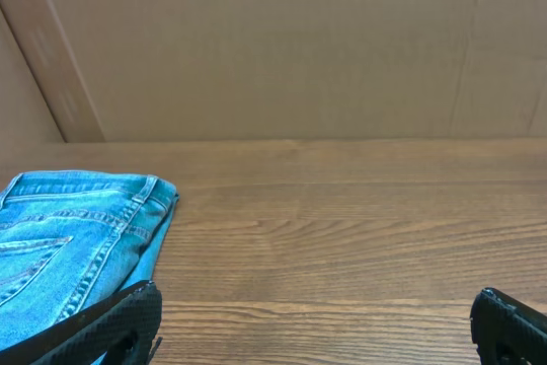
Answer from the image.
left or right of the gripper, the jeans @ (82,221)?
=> Left
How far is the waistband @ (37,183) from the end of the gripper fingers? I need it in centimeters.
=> About 43.3 cm
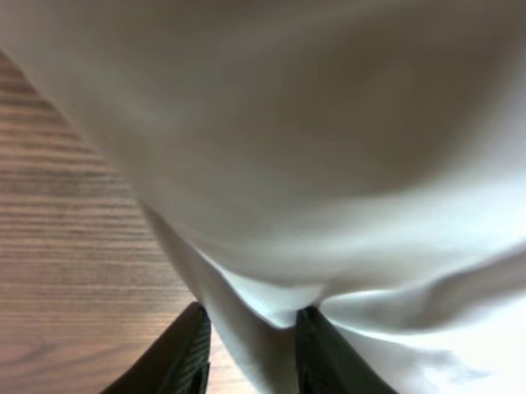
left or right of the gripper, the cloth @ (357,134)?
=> Right
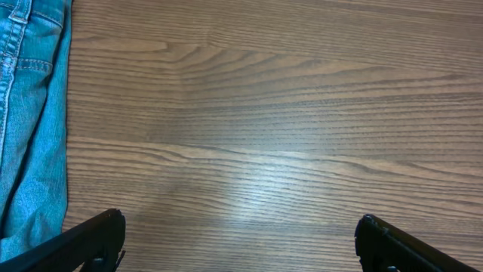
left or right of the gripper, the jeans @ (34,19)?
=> Left
